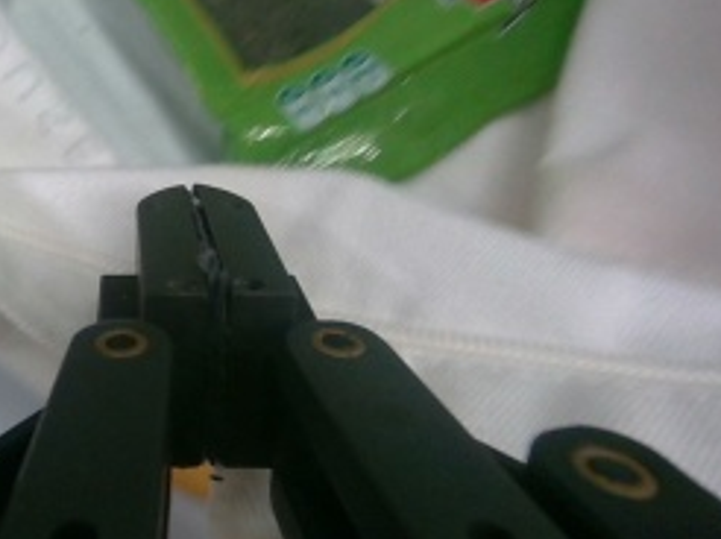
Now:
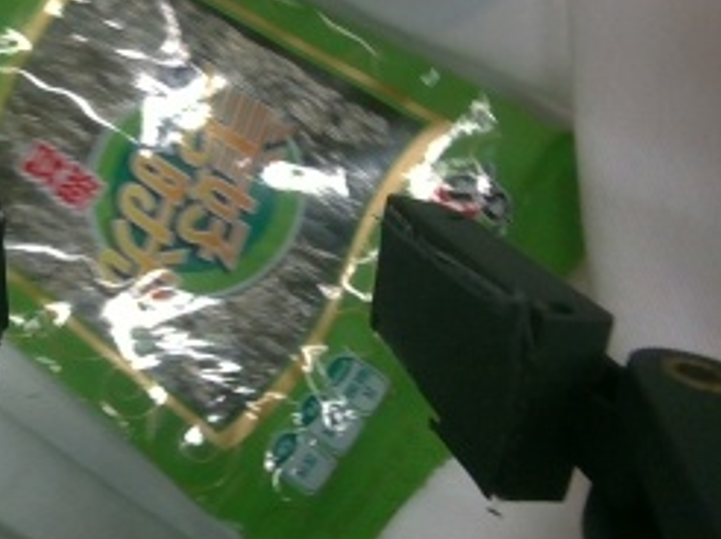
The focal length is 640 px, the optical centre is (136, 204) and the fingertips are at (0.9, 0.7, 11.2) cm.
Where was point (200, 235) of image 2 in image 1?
out of view
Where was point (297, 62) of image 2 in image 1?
out of view
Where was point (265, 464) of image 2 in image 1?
[272, 102]
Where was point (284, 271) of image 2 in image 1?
out of view
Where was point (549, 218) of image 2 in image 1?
[553, 24]
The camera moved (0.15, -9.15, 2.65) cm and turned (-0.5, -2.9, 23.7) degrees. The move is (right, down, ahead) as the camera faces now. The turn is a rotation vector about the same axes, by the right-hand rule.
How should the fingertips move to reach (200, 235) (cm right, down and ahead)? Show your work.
Match in image 1: out of view, so can't triangulate
Depth ≈ 14.4 cm
Right of the camera = (x - centre x) · depth / focal length = (200 - 136) · 14.4 / 640 = 1.4 cm
Down from the camera = (y - centre y) · depth / focal length = (235 - 204) · 14.4 / 640 = 0.7 cm
Offset = (right, down, depth) - fingertips = (1.4, 0.7, 14.4) - (0.9, 0.7, 11.2) = (0.5, 0.0, 3.2) cm
Would closing now pinch that exact spot? no
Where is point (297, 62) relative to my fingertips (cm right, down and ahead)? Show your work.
Match in image 1: out of view, so can't triangulate
Depth ≈ 14.6 cm
Right of the camera = (x - centre x) · depth / focal length = (297 - 136) · 14.6 / 640 = 3.7 cm
Down from the camera = (y - centre y) · depth / focal length = (62 - 204) · 14.6 / 640 = -3.2 cm
Offset = (right, down, depth) - fingertips = (3.7, -3.2, 14.6) - (0.9, 0.7, 11.2) = (2.8, -3.9, 3.4) cm
Would closing now pinch that exact spot? no
